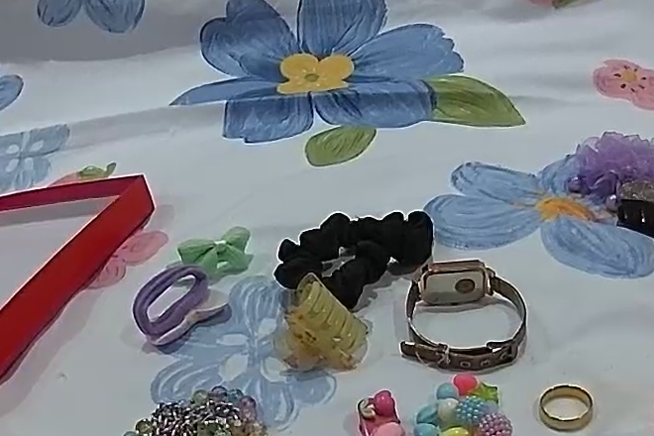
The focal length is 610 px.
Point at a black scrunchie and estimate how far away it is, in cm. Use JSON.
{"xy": [369, 243], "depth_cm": 32.5}
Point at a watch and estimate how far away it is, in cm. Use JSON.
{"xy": [462, 282], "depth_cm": 30.1}
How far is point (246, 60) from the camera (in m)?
0.61
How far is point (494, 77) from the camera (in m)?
0.52
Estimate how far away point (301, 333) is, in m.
0.28
